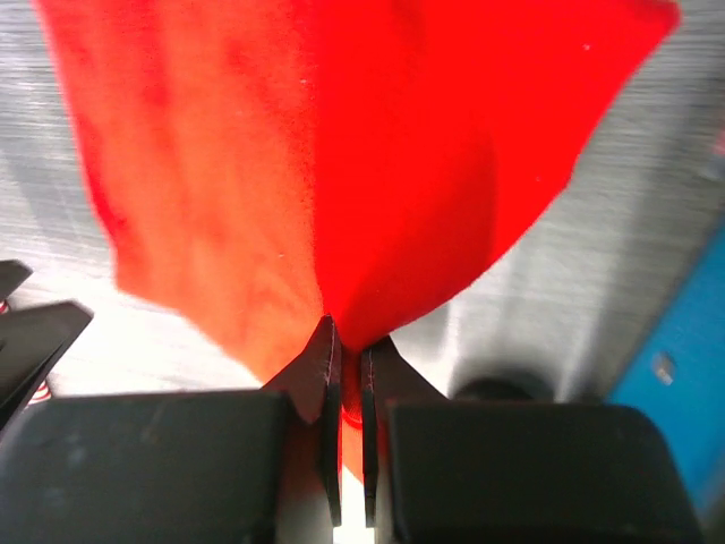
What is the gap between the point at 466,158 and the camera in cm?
17.5

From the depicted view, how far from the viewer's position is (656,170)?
16.5cm

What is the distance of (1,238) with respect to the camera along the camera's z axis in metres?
0.299

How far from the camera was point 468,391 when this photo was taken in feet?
0.788

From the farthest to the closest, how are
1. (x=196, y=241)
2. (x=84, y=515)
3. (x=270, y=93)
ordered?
(x=196, y=241) > (x=270, y=93) > (x=84, y=515)

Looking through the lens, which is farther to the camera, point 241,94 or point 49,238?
point 49,238

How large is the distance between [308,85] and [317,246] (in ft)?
0.240

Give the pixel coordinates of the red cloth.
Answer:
[374, 160]

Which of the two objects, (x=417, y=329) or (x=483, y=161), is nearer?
(x=483, y=161)

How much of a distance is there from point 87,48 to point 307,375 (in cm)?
20.5

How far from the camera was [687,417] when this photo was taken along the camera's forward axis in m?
0.137

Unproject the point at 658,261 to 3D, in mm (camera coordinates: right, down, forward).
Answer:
(122, -4, 181)

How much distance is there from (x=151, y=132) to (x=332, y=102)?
0.102 metres

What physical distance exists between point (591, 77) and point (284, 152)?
124 mm

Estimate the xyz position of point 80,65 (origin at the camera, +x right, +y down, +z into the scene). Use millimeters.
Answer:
(-136, -99, 210)

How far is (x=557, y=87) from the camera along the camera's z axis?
0.160 metres

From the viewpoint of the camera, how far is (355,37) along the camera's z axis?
164 mm

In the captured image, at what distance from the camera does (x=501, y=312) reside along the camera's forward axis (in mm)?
215
